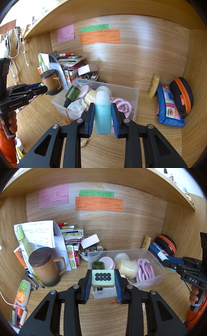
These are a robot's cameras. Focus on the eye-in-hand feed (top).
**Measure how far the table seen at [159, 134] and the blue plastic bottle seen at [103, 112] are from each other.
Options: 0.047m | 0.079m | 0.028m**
0.079m

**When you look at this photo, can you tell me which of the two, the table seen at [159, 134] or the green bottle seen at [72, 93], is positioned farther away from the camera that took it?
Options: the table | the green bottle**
the green bottle

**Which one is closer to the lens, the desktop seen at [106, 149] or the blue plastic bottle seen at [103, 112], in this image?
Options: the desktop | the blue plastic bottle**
the blue plastic bottle

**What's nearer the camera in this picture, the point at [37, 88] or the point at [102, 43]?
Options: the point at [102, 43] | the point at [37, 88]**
the point at [37, 88]

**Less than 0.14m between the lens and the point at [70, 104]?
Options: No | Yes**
No

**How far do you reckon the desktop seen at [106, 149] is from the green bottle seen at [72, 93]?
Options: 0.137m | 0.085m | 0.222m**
0.222m

